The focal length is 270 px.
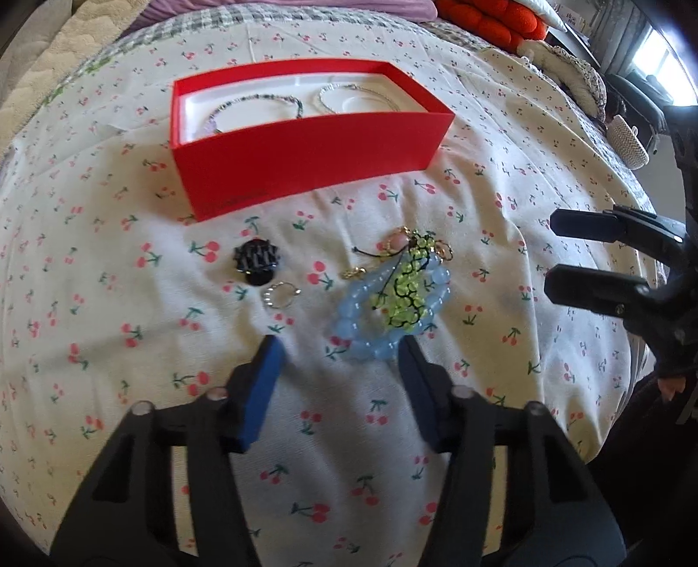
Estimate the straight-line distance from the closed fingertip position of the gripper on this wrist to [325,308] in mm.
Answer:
20

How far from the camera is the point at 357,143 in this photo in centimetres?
14.3

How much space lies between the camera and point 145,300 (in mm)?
115

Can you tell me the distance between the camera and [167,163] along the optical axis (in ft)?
0.51

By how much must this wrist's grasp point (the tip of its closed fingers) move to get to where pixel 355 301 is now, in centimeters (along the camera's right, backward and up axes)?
(1.0, -1.0, 2.1)

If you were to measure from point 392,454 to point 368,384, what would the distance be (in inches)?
1.49

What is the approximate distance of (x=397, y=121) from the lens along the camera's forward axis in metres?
0.14

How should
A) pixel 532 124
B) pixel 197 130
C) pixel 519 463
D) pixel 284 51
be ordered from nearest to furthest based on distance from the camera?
pixel 519 463 < pixel 197 130 < pixel 284 51 < pixel 532 124

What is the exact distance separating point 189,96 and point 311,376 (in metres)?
0.20

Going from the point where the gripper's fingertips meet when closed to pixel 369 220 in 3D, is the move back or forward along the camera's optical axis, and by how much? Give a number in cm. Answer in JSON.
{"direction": "forward", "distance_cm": 3.2}

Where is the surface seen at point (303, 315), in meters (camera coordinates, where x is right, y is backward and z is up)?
(-0.017, -0.133, -0.020)

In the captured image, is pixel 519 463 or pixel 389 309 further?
pixel 389 309

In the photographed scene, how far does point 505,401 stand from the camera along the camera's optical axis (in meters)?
0.12

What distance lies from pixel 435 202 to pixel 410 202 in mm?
20

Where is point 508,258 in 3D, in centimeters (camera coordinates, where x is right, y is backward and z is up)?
(12.0, -16.2, 1.2)

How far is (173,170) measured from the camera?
15.5 cm

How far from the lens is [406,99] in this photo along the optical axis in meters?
0.18

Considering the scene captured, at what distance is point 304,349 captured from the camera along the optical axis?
12.6 cm

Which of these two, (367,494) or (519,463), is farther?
(367,494)

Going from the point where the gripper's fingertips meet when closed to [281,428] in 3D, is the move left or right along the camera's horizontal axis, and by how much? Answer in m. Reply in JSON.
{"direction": "left", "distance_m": 0.025}

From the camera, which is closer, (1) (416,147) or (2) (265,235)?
(2) (265,235)

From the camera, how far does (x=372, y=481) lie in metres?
0.10

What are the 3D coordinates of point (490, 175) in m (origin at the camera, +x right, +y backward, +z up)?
(0.127, -0.187, 0.083)

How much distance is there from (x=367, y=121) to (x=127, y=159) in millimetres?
175

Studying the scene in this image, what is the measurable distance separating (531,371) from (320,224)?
15.2 cm

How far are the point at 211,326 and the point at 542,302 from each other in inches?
8.51

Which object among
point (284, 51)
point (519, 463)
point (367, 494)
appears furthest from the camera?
point (284, 51)
